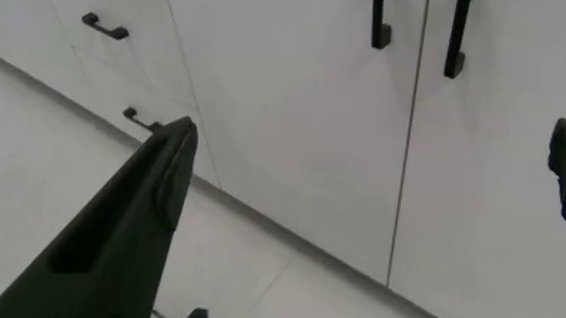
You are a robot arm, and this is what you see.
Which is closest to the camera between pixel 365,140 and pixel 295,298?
Pixel 365,140

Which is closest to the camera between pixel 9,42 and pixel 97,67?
Pixel 97,67

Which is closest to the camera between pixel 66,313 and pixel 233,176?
Pixel 66,313

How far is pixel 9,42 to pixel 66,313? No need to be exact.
137 centimetres

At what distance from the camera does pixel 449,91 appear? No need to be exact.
45 centimetres

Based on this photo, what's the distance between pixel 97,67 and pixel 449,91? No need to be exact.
78 centimetres

